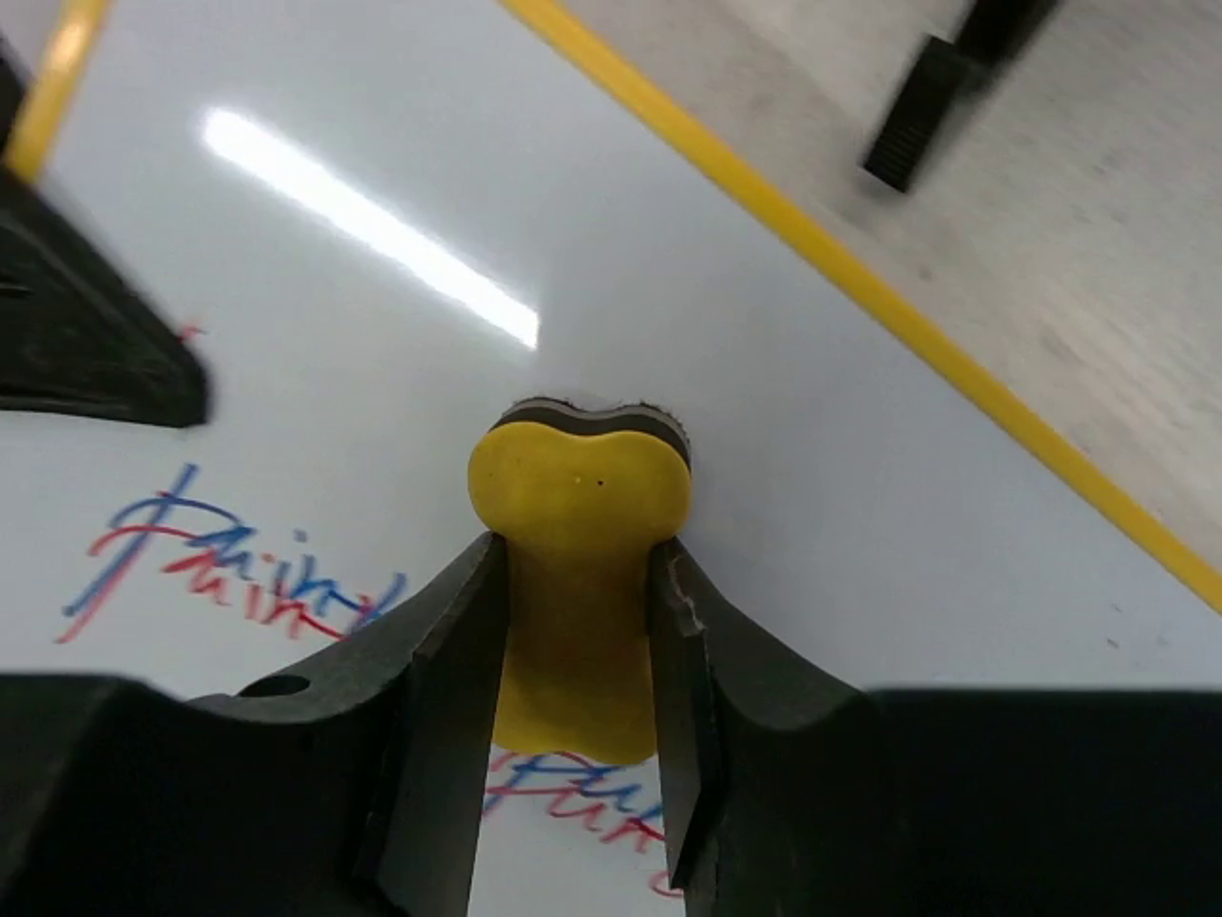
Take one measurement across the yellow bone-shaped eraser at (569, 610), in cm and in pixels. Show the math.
Actual span ≈ 7.0 cm
Edges: (559, 753), (584, 412)
Apparent span = √((584 − 559)² + (753 − 412)²) = 342 px
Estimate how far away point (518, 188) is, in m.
0.13
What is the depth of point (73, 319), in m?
0.14
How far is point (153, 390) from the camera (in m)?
0.14
